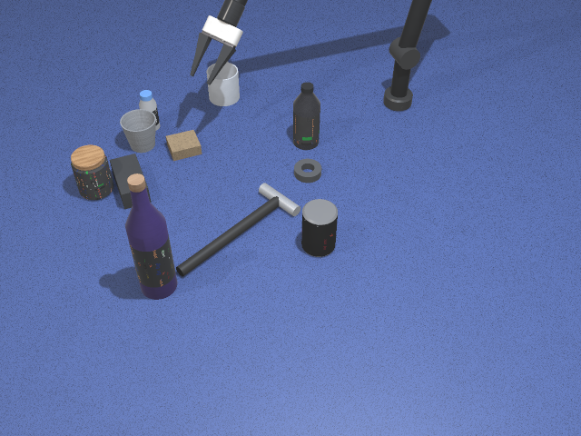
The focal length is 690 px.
Guess how far the jar near (92, 172) is from the lens. -> 1.53 metres
What's the difference between how far the mug near (224, 88) is and how far the can near (319, 227) is from the camera? -> 0.39 metres
how far is the spot at pixel (273, 123) from the jar near (92, 172) in real life -> 0.50 metres
The spot at pixel (304, 98): more than 4.1 metres from the lens or not? -> no
am i right that the spot at pixel (467, 35) is further from camera than the spot at pixel (392, 86) -> yes
How far off is the mug near (224, 88) from the can near (319, 227)? -> 0.58 metres
distance from camera to the spot at pixel (17, 47)? -> 2.03 metres
In terms of distance from the camera, does the spot at pixel (273, 123) exceed the spot at pixel (184, 233)? -> yes
